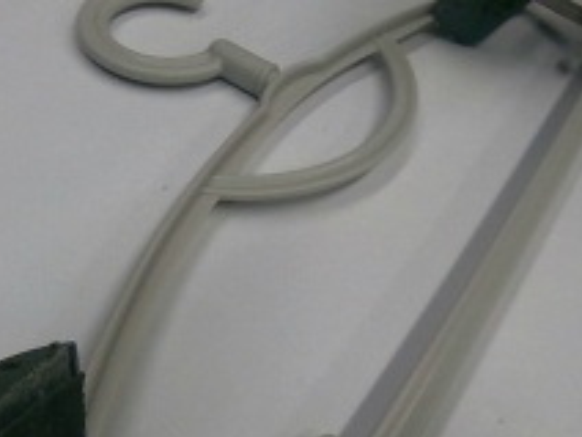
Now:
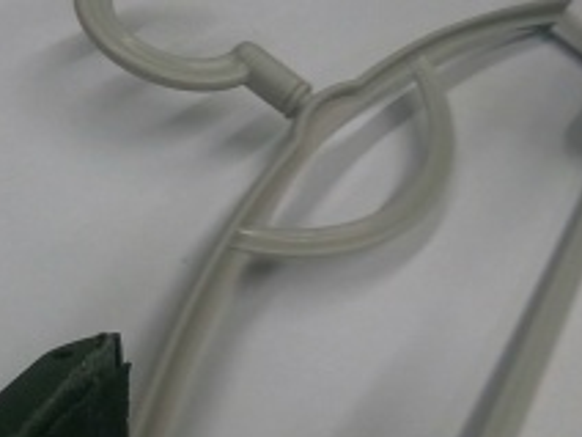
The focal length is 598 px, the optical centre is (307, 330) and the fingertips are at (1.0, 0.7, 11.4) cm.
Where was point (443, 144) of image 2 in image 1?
[405, 100]
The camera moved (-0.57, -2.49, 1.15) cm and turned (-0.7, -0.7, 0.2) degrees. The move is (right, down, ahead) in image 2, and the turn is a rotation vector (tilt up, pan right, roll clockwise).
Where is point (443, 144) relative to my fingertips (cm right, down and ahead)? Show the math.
Match in image 1: (405, 100)
Lens distortion: small
Without the rotation = (405, 100) rotated by (0.7, 0.7, -0.2) degrees = (412, 91)
Disparity in y = 91 - 144 = -53 px
Pixels from centre = 91 - 330 = -239 px
Depth = (focal length * move down - pixels from centre * move ahead) / disparity = (598 * (-2.49) - (-239) * 1.15) / (-53) = (-1489.02 - (-274.85)) / (-53) = -1214.17 / (-53) = 22.9 cm
Right of the camera = (x - centre x) * depth / focal length = (443 - 307) * 22.9 / 598 = 5.2 cm
Down from the camera = (y - centre y) * depth / focal length = (144 - 330) * 22.9 / 598 = -7.1 cm
From the fingertips = (right, down, depth) - fingertips = (5.2, -7.1, 22.9) - (1.0, 0.7, 11.4) = (4.2, -7.8, 11.5) cm
Would closing now pinch that exact spot? no
